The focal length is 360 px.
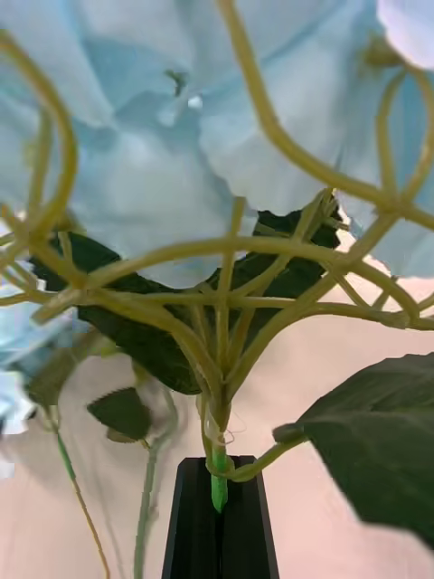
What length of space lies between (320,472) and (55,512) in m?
0.251

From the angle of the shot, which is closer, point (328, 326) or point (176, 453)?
point (328, 326)

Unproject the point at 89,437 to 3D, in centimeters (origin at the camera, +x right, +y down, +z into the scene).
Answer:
(-10.6, 12.7, 30.5)

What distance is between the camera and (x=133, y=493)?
276 millimetres

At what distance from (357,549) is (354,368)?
0.327 ft

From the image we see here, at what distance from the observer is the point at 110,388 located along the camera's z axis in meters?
0.297

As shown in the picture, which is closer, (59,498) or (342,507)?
(342,507)

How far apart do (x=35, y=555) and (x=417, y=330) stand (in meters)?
0.380

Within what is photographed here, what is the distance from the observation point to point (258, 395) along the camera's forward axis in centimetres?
23.2

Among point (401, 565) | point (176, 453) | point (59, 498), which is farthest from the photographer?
point (59, 498)

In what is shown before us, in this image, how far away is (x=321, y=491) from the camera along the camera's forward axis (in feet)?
0.681

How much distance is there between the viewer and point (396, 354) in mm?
194

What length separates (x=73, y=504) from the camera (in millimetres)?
308

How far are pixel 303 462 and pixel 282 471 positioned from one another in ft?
0.051

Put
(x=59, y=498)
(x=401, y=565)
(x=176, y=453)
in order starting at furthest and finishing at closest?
(x=59, y=498) > (x=176, y=453) > (x=401, y=565)

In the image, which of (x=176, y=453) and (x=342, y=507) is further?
(x=176, y=453)

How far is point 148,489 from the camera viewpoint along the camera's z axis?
0.269m

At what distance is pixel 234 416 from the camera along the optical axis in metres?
0.239

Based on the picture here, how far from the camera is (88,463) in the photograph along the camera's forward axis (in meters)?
0.303

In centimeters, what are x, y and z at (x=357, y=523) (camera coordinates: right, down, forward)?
(8.1, 13.0, 19.6)

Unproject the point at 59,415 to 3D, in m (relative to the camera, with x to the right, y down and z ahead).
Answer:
(-0.141, 0.115, 0.326)

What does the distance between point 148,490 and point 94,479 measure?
0.194 ft

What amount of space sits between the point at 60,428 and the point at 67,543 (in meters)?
0.097
